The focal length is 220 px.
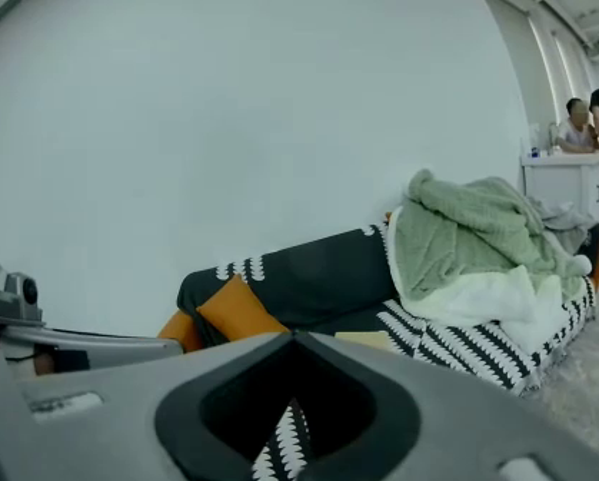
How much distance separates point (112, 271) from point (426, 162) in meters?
1.491

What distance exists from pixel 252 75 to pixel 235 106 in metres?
0.147

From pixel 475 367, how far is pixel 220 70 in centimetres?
125.4

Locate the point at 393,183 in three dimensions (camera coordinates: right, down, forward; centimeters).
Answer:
(41.6, -24.5, 89.7)

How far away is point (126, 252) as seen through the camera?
0.748 metres

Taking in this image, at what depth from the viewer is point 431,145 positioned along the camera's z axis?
90.2cm

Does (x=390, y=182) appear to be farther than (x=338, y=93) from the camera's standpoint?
Yes

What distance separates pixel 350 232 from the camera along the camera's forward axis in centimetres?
88.8

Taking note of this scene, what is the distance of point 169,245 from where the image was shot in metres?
0.777

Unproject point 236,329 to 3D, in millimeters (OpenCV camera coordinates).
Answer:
(-185, 267, 615)

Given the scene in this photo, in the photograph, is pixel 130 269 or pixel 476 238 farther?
pixel 130 269

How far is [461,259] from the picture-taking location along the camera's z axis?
2.162 ft

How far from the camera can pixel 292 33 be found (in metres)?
0.680

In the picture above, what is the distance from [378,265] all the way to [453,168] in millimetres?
674

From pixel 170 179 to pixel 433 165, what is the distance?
115.9 centimetres

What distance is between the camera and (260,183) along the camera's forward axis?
79.5cm

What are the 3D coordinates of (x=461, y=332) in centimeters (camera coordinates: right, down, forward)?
(47.9, 28.1, 54.4)

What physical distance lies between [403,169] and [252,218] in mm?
694

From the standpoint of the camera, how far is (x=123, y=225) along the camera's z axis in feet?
2.373

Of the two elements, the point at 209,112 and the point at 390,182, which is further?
the point at 390,182

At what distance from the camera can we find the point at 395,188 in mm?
902
